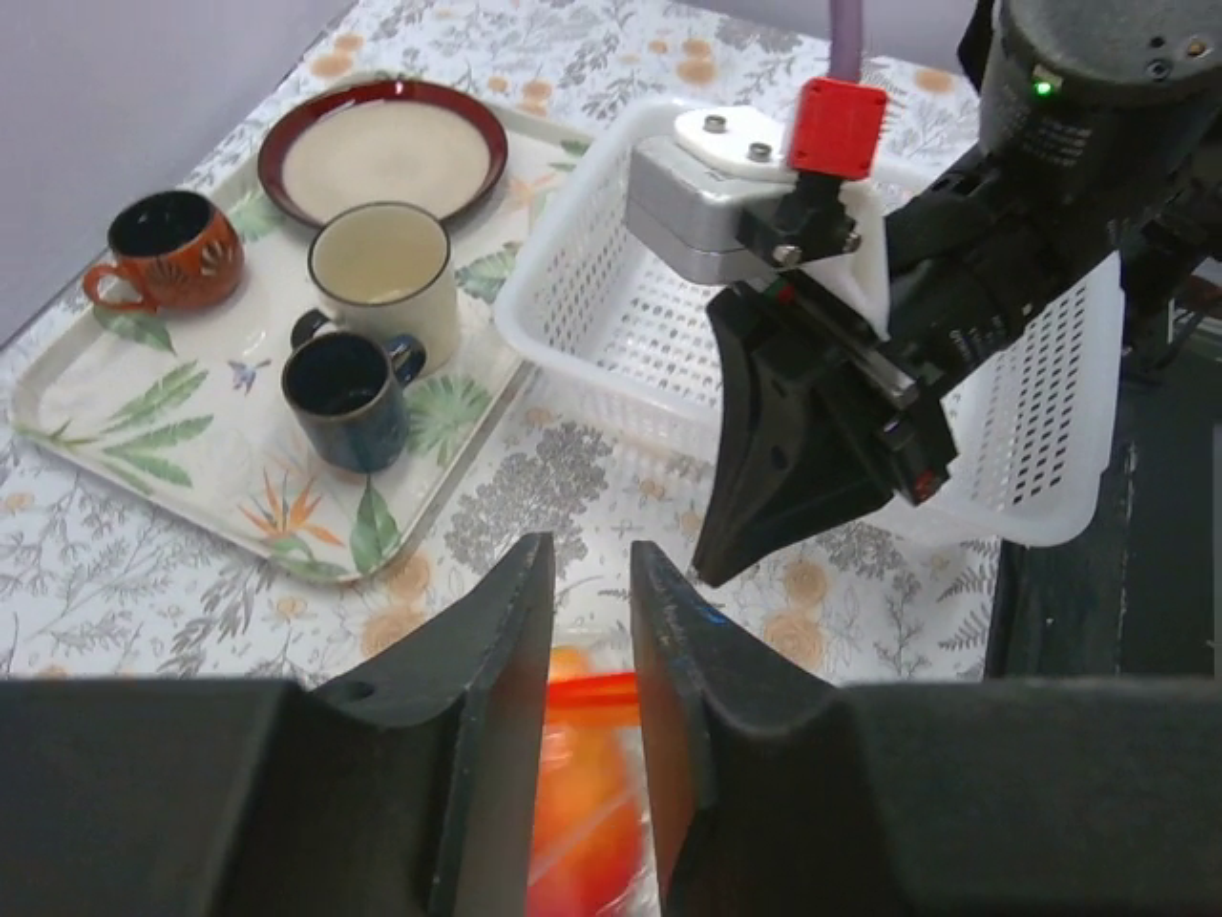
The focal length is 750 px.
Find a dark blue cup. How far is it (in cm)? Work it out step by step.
Location: (346, 381)
Edges: (331, 463), (361, 334)
Span in pixels = √((361 - 331)² + (463 - 334)²) = 132 px
Real span ≈ 8.2 cm
Distance from the camera = focal length × real span / span in pixels = 750 × 8.2 / 132 = 46.6 cm
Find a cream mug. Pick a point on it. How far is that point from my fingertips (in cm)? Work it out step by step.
Where the fingertips would meet: pixel (589, 556), depth ≈ 14.9 cm
Cream mug: pixel (379, 258), depth ≈ 49.9 cm
Ahead = object depth - fingertip depth = 49.9 - 14.9 = 35.0 cm
Right of the fingertips ≈ -14.3 cm
Down from the fingertips ≈ -15.6 cm
Straight-line distance = √(ahead² + right² + down²) = √(35.0² + (-14.3)² + (-15.6)²) = 40.9 cm
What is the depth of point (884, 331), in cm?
21.1
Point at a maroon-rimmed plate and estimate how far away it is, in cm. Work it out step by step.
Location: (409, 142)
Edges: (258, 155), (506, 148)
Span in pixels = √((506 - 258)² + (155 - 148)²) = 248 px
Real span ≈ 20.4 cm
Distance from the camera = focal length × real span / span in pixels = 750 × 20.4 / 248 = 61.7 cm
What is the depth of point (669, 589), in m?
0.11
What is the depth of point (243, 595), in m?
0.46
